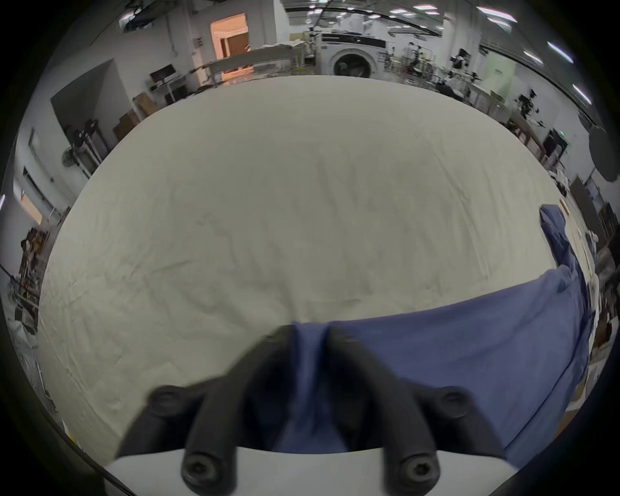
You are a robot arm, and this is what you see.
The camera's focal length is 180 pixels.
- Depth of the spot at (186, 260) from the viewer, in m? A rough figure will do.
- Approximately 0.13 meters
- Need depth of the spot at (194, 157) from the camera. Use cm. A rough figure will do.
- Approximately 21 centimeters
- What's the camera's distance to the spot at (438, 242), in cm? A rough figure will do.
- Approximately 14 centimeters
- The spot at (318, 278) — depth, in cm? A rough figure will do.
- Approximately 13 centimeters
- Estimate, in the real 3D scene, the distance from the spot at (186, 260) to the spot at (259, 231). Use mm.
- Approximately 70 millimeters
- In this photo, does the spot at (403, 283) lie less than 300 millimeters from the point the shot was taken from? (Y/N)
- Y
